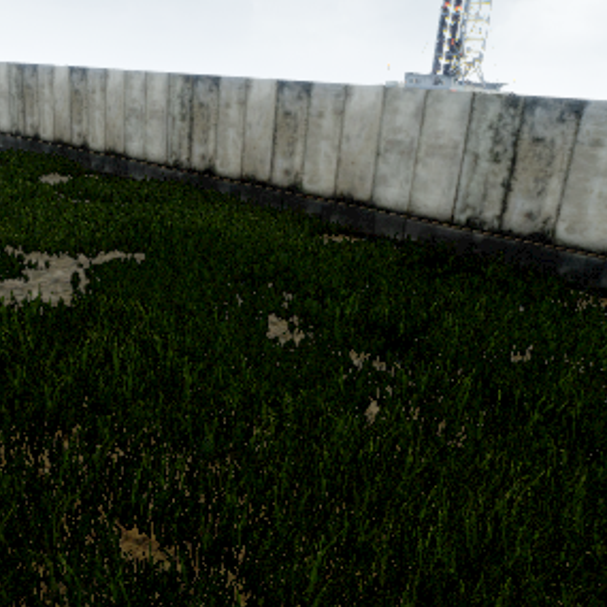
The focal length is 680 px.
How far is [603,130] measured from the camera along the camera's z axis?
14279 millimetres

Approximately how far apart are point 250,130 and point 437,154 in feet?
21.0

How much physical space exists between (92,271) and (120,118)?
550 inches

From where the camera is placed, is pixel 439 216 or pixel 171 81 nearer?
pixel 439 216

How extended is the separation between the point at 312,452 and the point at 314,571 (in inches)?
69.8

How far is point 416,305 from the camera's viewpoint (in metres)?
11.0

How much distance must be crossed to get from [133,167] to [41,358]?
59.6 ft

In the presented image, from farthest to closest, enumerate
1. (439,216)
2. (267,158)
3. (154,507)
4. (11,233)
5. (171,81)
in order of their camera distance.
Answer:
(171,81) → (267,158) → (439,216) → (11,233) → (154,507)

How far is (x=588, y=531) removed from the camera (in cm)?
558

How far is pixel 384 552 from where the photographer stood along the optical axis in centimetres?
453

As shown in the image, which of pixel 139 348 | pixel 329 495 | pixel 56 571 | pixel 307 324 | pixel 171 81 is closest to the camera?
pixel 56 571

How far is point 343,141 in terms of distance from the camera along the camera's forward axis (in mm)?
18495

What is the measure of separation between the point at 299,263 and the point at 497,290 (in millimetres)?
3750

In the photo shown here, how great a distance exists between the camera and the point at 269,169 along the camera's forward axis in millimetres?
20398

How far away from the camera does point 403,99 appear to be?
17176 mm

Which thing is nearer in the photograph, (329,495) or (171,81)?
(329,495)

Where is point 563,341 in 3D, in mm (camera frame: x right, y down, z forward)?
(3869, 610, 10389)

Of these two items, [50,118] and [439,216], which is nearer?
[439,216]

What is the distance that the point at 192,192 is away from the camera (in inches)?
813

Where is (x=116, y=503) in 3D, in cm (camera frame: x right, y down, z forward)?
(-144, 154, 504)

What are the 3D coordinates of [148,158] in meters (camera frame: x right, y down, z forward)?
(-5.48, -4.97, 24.12)

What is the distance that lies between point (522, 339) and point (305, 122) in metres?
10.8

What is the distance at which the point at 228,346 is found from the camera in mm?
8623
